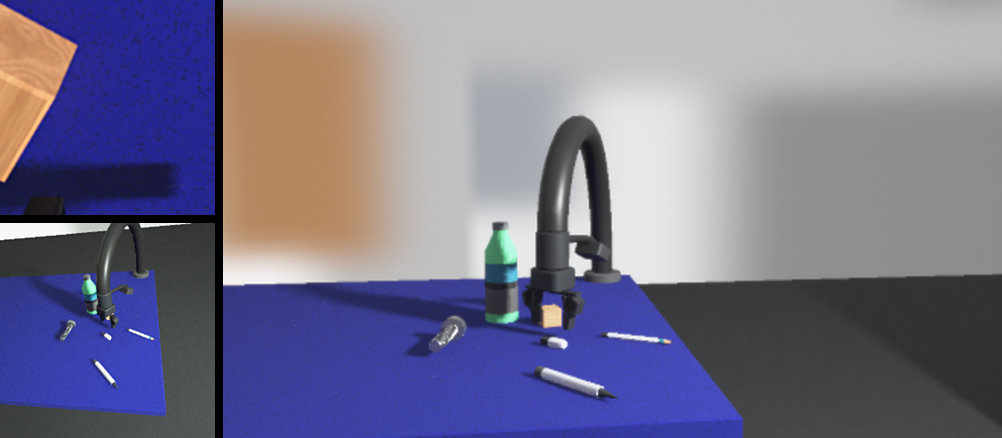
<question>Give the 3D distance separating point (x=204, y=200) and point (x=140, y=164). No need to be exact. Don't use digits.</question>
<answer>three centimetres</answer>
<question>At what distance from the camera does point (x=100, y=80) appear? No need to be exact. Don't use digits.</question>
<answer>thirteen centimetres</answer>
<question>Which of point (x=53, y=41) or point (x=159, y=183) is the shorter distance from the camera?</question>
<answer>point (x=53, y=41)</answer>
<question>need distance point (x=56, y=188) to point (x=100, y=80)
No need to be exact. Don't use digits.</question>
<answer>five centimetres</answer>
<question>In the actual world, point (x=53, y=41) is how far from point (x=159, y=183)? No need to be exact. Don't use digits.</question>
<answer>seven centimetres</answer>
<question>Report the depth value at point (x=56, y=188). No need to be exact. Don't use digits.</question>
<answer>sixteen centimetres</answer>
<question>Quick one: depth of point (x=176, y=126)? No need to be exact. Don't use digits.</question>
<answer>fourteen centimetres</answer>
<question>What distance separates point (x=140, y=164) from the camera? No need to be exact. Don't use digits.</question>
<answer>fifteen centimetres</answer>
